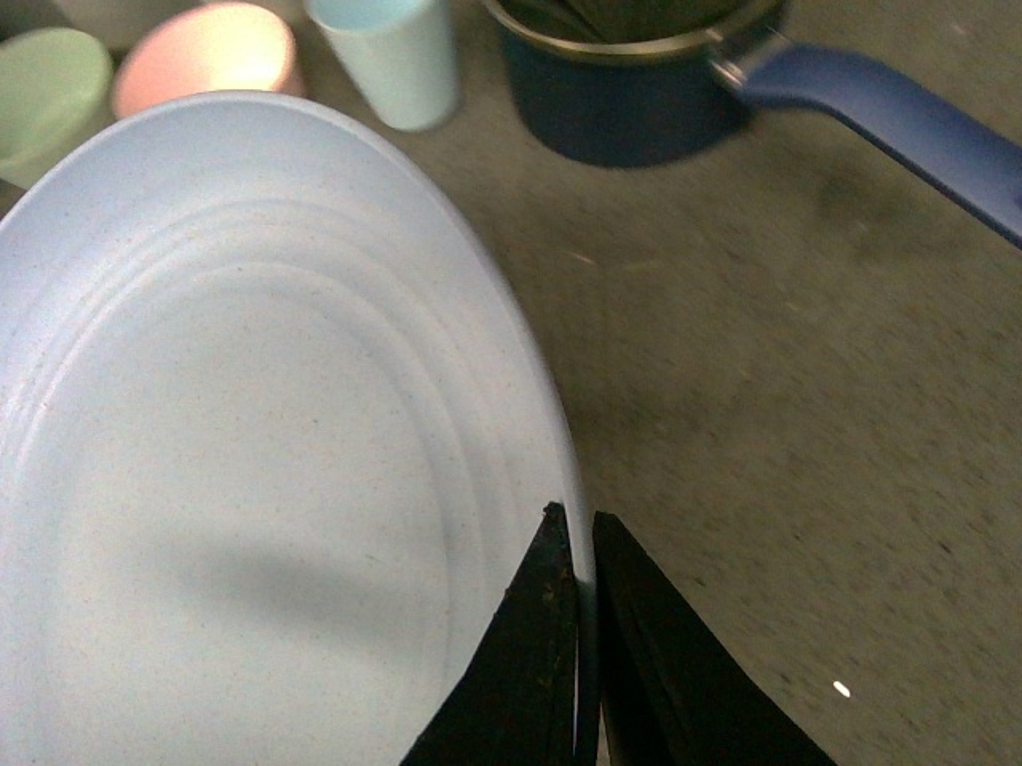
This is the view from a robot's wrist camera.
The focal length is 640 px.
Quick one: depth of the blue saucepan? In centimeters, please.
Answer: 30.5 centimetres or so.
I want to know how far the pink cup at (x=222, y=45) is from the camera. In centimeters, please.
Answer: It's roughly 42.5 centimetres from the lens.
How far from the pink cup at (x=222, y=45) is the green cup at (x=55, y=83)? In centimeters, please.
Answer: Estimated: 13.4 centimetres.
